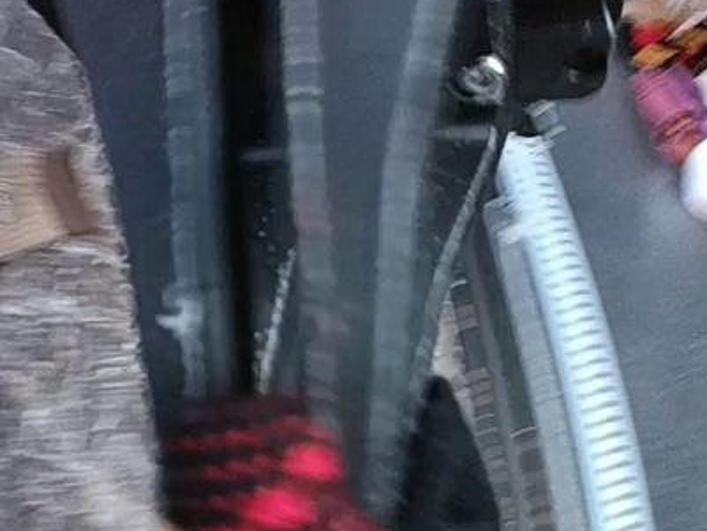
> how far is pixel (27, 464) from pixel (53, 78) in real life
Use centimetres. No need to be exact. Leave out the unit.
29
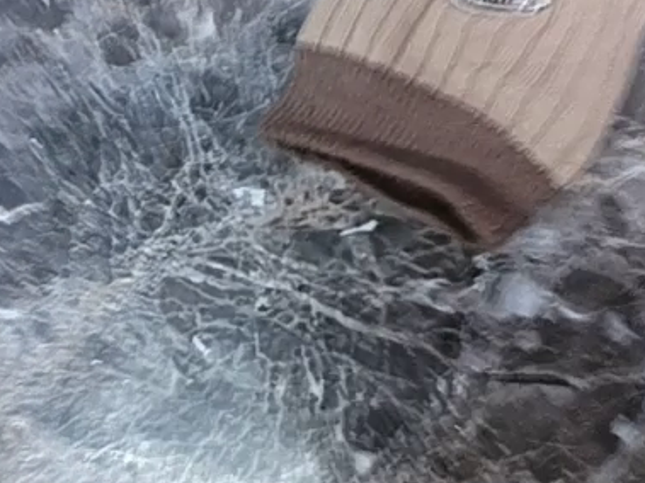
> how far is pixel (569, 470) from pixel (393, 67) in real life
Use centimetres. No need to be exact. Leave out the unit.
10
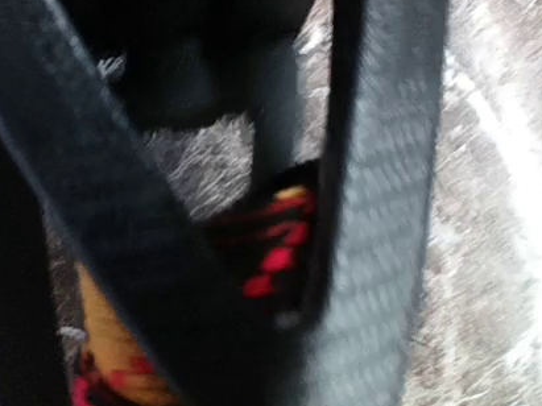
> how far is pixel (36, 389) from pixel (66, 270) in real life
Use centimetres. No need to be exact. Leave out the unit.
9
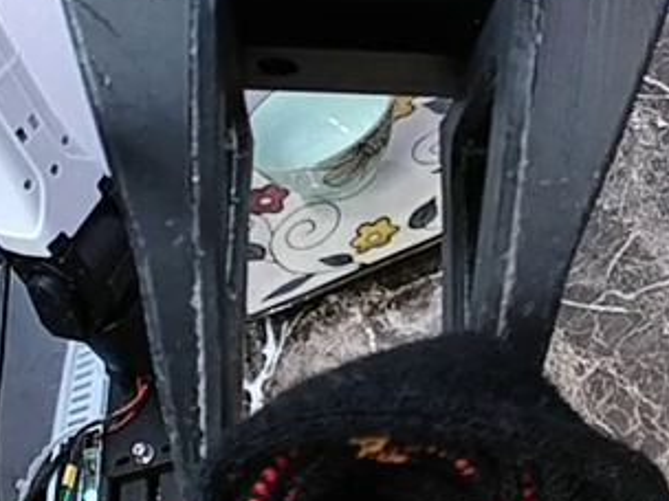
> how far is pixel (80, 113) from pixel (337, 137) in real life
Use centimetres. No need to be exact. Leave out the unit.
25
